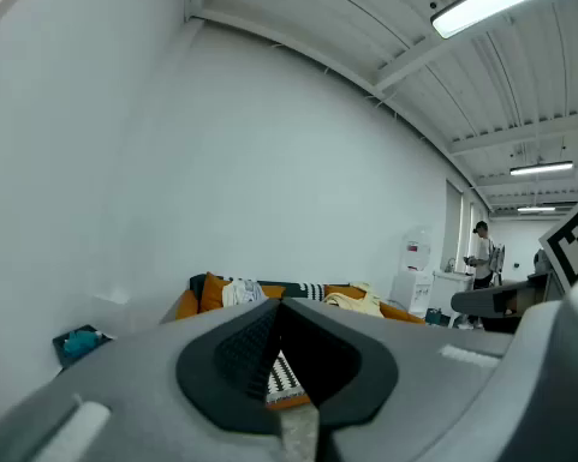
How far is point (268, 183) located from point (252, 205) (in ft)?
0.691

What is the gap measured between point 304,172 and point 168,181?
3.341ft

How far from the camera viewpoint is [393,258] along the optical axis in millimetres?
1945

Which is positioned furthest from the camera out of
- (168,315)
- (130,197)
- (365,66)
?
(365,66)

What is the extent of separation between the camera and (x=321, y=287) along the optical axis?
1.505 meters

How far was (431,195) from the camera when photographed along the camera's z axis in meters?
2.268

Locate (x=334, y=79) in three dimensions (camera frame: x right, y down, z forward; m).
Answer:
(0.503, -1.563, 1.493)

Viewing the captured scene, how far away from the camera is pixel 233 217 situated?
1.230m

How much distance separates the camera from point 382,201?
1808 mm

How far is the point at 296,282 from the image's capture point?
1.466 m

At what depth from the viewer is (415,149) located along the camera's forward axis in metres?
2.064

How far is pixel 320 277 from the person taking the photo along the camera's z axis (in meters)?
1.552

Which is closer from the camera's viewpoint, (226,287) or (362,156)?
(226,287)

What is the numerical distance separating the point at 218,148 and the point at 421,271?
2262 mm

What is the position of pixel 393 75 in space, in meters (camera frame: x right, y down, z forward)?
(1.039, -1.462, 1.240)

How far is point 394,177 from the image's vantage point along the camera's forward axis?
74.03 inches

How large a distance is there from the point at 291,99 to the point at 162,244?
1533 millimetres

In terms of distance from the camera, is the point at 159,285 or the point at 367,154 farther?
the point at 367,154

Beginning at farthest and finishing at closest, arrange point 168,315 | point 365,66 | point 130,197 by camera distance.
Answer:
point 365,66 > point 168,315 > point 130,197

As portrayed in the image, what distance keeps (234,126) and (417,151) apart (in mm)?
2406

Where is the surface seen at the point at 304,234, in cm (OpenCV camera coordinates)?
(12.6, 3.0, 146.3)

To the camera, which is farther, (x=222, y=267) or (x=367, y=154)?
(x=367, y=154)

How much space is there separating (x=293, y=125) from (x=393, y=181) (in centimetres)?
131.0
